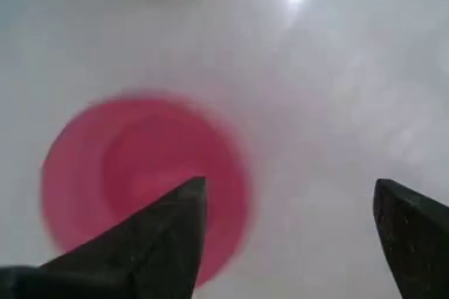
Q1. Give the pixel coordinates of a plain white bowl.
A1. Can't see any plain white bowl

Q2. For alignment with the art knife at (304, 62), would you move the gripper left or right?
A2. Not visible

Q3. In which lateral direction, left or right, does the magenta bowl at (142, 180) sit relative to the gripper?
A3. left

